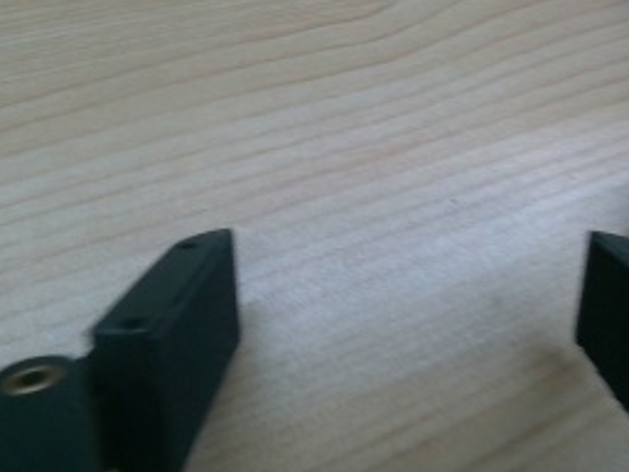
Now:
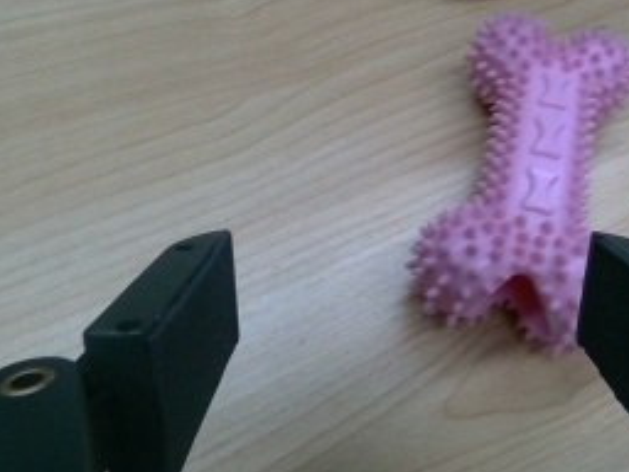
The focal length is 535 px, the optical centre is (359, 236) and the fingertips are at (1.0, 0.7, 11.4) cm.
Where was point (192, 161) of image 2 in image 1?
[336, 64]
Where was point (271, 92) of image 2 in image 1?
out of view
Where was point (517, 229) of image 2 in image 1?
out of view
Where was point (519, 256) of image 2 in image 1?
out of view
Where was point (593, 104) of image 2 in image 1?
out of view
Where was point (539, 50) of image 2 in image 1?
out of view
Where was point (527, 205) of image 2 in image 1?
out of view
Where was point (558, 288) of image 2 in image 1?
out of view
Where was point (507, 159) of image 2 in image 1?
out of view
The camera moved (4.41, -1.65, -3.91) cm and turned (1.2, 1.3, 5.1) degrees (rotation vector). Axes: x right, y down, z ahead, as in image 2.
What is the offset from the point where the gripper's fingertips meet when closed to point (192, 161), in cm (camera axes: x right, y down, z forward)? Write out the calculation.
Match in image 1: (336, 64)
Lens distortion: small
Without the rotation = (336, 64) rotated by (-1.2, -1.3, -5.1) degrees = (309, 79)
Shift in x = 309 - 192 = 117 px
Pixels from centre = 309 - 359 = -50 px
Depth = (focal length · move right - pixels from centre · move ahead) / shift = (535 · 4.41 - (-50) · (-3.91)) / 117 = (2359.35 - 195.5) / 117 = 2163.85 / 117 = 18.5 cm
Right of the camera = (x - centre x) · depth / focal length = (192 - 359) · 18.5 / 535 = -5.8 cm
Down from the camera = (y - centre y) · depth / focal length = (161 - 236) · 18.5 / 535 = -2.6 cm
Offset = (right, down, depth) - fingertips = (-5.8, -2.6, 18.5) - (1.0, 0.7, 11.4) = (-6.8, -3.3, 7.1) cm
If I closed now, would that point be between the fingertips? no
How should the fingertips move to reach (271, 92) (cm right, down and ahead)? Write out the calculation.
Match in image 1: out of view, so can't triangulate
Depth ≈ 20.1 cm
Right of the camera = (x - centre x) · depth / focal length = (271 - 359) · 20.1 / 535 = -3.3 cm
Down from the camera = (y - centre y) · depth / focal length = (92 - 236) · 20.1 / 535 = -5.4 cm
Offset = (right, down, depth) - fingertips = (-3.3, -5.4, 20.1) - (1.0, 0.7, 11.4) = (-4.3, -6.1, 8.7) cm
If I closed now, would that point be between the fingertips? no
